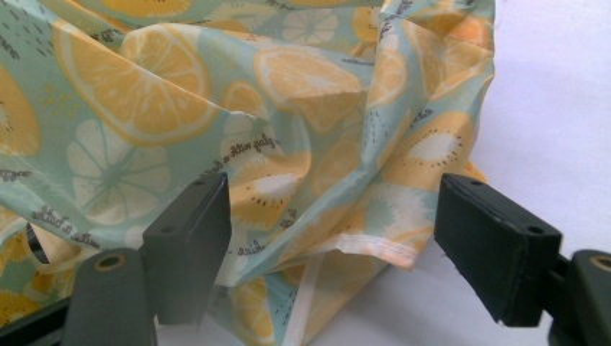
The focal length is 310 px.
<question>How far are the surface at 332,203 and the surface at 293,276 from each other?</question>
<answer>It comes to 4.7 centimetres.</answer>
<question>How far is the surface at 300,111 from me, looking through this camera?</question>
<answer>That's 13.0 centimetres.</answer>
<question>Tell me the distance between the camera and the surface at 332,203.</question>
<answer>11.7 centimetres.</answer>
